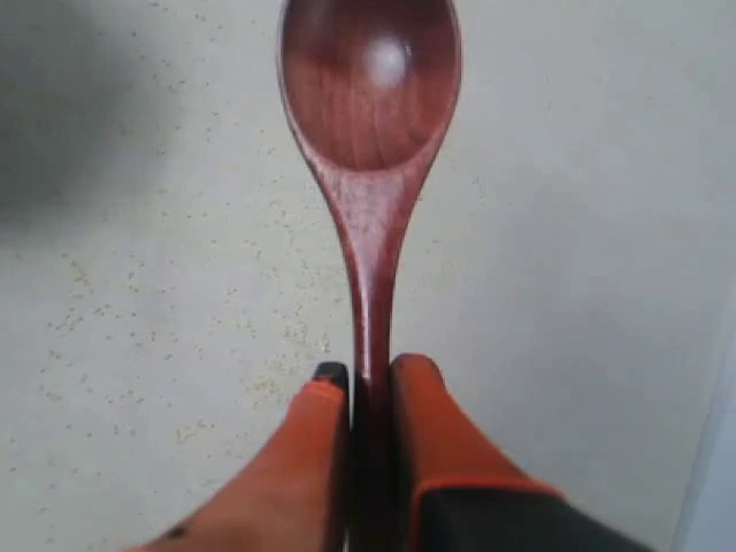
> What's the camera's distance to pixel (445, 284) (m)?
Estimated at 0.333 m.
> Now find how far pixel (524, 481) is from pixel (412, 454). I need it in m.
Just about 0.018 m.
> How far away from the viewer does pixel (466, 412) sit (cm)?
Estimated at 35.0 cm.
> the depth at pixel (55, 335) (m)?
Somewhere near 0.240 m.
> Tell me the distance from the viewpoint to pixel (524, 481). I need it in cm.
It's 7.7 cm away.
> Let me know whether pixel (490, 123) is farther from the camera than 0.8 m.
No.
